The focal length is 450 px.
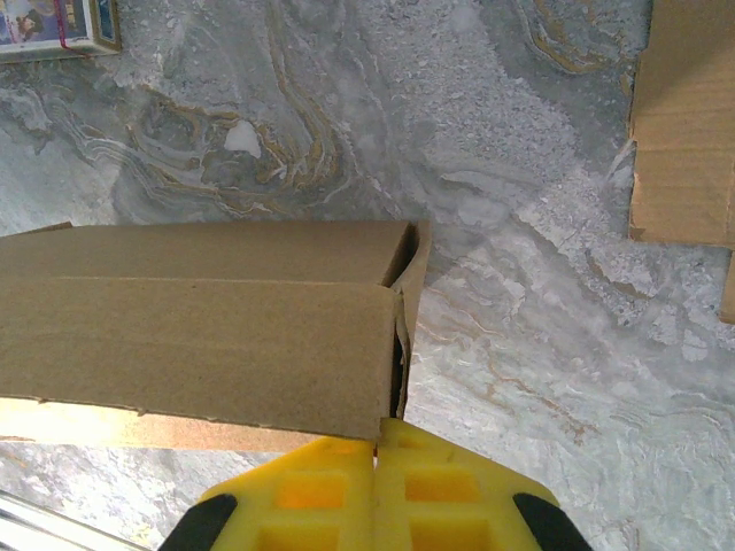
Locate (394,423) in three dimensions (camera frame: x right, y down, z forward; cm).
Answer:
(0.5, 2.9, 8.9)

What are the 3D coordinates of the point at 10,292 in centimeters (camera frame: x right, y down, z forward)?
(-8.8, 0.4, 11.0)

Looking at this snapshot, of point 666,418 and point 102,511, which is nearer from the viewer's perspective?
point 666,418

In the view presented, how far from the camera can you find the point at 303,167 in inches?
9.46

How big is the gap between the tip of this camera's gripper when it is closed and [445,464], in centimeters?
2.5

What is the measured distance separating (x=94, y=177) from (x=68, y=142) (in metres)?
0.025

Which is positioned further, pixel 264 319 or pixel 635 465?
pixel 635 465

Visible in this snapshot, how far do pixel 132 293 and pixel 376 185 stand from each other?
152 millimetres

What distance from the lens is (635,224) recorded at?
0.698 ft

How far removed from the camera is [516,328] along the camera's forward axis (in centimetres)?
23.6

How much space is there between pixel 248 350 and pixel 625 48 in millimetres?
216

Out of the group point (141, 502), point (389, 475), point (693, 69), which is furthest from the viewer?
point (141, 502)

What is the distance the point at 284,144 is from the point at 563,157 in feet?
0.466

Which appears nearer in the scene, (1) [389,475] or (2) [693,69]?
(1) [389,475]

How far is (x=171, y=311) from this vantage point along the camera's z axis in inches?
3.90

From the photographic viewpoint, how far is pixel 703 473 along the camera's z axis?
0.233 metres

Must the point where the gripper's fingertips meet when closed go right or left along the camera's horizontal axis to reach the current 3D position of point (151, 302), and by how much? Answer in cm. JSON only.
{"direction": "left", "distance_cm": 5.1}

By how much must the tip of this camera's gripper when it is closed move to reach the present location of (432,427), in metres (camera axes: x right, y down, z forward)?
(0.035, 0.051, 0.163)

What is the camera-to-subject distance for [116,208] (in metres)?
0.266

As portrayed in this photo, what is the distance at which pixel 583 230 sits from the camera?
0.221m

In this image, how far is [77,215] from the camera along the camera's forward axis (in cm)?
27.2

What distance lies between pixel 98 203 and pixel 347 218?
154mm

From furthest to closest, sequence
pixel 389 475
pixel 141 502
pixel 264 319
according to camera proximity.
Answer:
pixel 141 502 → pixel 264 319 → pixel 389 475

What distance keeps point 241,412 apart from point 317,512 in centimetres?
2.4

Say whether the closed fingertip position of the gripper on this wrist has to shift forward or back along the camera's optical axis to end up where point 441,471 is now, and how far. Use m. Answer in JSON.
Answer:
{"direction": "back", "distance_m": 0.022}

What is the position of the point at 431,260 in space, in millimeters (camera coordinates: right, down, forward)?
(33, -8, 237)

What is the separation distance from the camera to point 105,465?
308 millimetres
